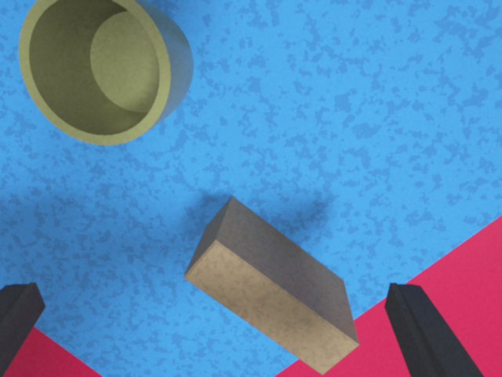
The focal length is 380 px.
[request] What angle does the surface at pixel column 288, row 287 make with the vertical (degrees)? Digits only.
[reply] 1
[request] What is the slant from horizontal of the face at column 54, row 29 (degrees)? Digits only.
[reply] 89
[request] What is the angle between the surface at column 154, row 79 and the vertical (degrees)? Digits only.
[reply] 90
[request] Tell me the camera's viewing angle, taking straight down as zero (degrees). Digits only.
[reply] 21
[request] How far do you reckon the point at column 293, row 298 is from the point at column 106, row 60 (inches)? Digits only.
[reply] 4
